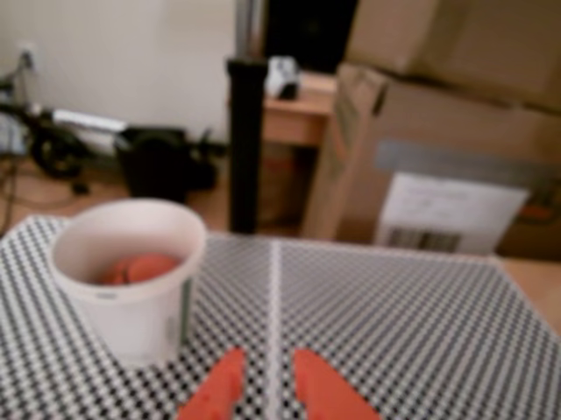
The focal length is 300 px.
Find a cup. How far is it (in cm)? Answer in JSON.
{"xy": [141, 319], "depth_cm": 17.7}
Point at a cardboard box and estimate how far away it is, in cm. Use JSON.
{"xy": [493, 47], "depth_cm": 35.6}
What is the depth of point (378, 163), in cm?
43.6
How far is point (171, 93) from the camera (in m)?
1.093
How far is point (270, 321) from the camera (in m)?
0.256
